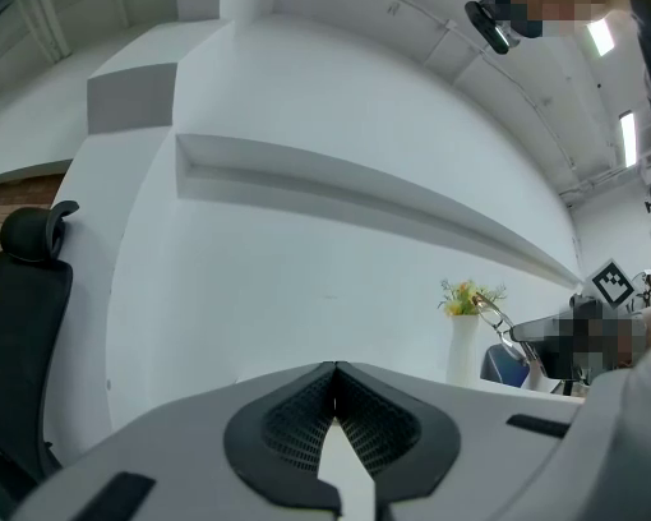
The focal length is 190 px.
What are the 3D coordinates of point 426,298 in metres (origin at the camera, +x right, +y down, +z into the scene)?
(0.448, 0.167, 0.777)

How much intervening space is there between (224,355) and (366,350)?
0.48m

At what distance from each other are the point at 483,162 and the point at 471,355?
1.23 meters

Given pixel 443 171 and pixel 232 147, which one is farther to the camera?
pixel 443 171

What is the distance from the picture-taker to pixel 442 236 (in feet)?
2.94

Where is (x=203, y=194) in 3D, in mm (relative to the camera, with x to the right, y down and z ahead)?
(-446, -241, 621)

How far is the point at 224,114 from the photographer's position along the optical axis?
53.2 cm

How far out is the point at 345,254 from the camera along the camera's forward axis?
716mm

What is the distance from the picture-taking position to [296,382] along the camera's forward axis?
8.4 centimetres

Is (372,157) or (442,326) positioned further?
(442,326)

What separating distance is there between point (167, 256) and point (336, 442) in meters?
0.70

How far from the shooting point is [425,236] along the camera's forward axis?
861 millimetres

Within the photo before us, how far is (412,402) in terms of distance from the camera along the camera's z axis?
0.06m

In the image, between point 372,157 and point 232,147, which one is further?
point 372,157

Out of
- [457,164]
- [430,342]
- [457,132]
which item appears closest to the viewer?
[430,342]

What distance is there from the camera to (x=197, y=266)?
0.56 meters

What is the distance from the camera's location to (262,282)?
609 millimetres

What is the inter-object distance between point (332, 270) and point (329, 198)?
29.5cm

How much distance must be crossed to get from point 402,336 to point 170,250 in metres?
0.90

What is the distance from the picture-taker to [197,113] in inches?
19.93

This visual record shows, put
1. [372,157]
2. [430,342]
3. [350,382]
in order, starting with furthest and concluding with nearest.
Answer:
[430,342] → [372,157] → [350,382]

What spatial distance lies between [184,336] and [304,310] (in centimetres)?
39.5

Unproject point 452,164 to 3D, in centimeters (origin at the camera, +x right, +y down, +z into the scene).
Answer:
(64.4, -49.8, 81.1)
